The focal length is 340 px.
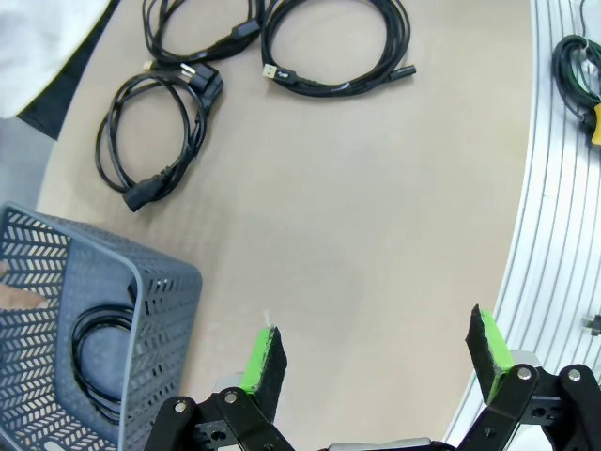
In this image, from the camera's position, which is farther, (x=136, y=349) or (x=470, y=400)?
(x=470, y=400)

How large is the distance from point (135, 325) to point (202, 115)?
0.224 m

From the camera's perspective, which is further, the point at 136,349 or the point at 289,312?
the point at 289,312

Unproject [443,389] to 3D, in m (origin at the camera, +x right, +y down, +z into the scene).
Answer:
(0.146, 0.162, 0.302)

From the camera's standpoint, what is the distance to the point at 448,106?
320 millimetres

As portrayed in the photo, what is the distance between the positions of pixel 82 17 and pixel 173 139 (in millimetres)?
282

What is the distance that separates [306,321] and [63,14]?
0.536 m

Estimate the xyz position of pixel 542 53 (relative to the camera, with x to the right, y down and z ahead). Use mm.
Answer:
(422, -312, 429)

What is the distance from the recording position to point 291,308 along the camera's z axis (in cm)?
33.1

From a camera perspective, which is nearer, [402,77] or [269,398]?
[269,398]

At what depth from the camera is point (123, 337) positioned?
0.356 metres

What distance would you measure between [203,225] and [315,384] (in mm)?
203

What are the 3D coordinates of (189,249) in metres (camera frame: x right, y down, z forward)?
(-0.120, 0.020, 0.352)

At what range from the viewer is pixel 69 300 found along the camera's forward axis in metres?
0.370

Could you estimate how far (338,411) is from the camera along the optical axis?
1.037 ft

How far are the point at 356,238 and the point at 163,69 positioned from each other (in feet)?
1.010

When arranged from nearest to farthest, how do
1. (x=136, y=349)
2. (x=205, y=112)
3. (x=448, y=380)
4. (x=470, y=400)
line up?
(x=136, y=349)
(x=448, y=380)
(x=205, y=112)
(x=470, y=400)

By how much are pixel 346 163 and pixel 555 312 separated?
39.6 cm

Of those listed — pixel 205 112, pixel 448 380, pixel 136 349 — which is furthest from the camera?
pixel 205 112

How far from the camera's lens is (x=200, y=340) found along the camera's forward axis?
1.126ft

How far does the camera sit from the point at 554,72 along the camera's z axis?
1.397ft

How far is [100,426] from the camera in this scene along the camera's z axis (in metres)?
0.356

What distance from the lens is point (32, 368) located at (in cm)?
32.6
